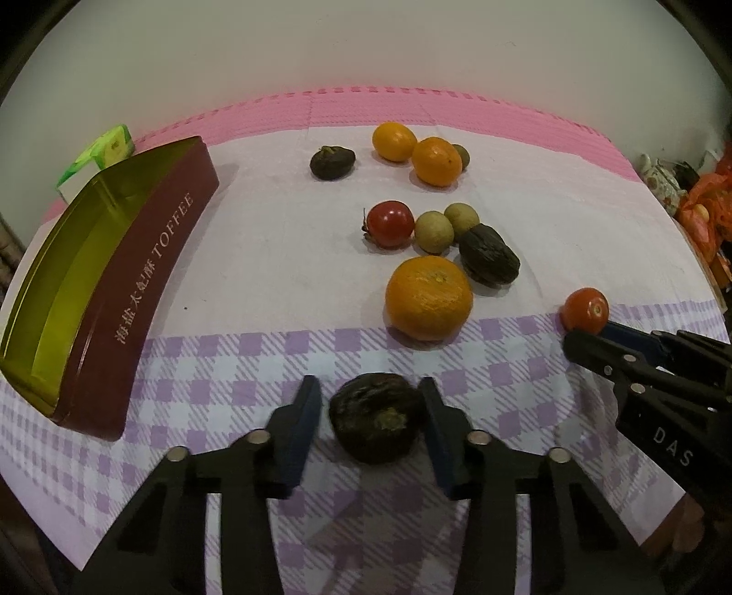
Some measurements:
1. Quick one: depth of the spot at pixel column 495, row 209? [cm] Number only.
19.3
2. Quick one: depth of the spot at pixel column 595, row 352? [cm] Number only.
10.5
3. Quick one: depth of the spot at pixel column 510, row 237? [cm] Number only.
17.8
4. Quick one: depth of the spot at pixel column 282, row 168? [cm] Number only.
21.8
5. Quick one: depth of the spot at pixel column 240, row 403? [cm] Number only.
12.0
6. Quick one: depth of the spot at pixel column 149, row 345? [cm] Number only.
13.3
